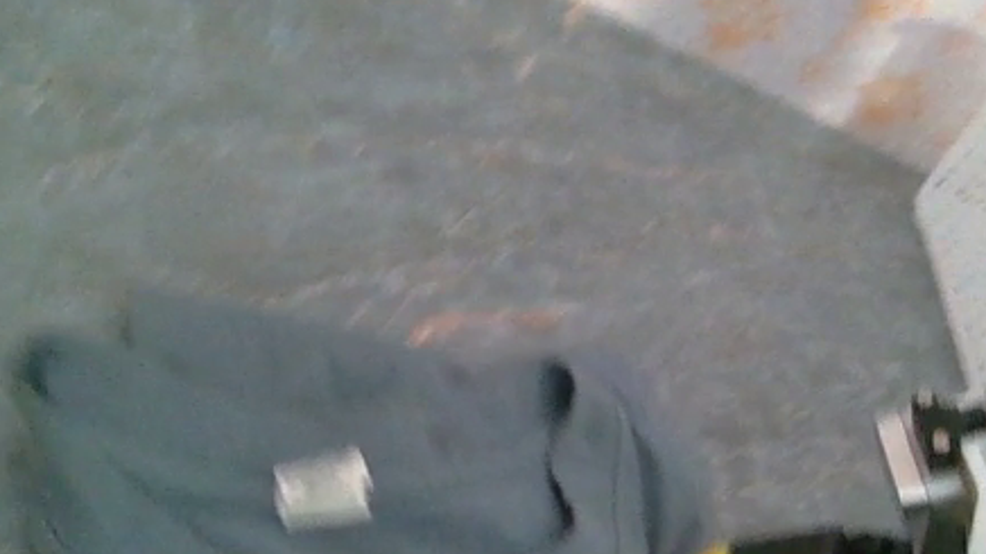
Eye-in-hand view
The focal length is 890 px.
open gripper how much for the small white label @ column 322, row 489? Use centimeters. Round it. 3 centimetres
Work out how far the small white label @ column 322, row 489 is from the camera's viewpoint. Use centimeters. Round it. 30 centimetres
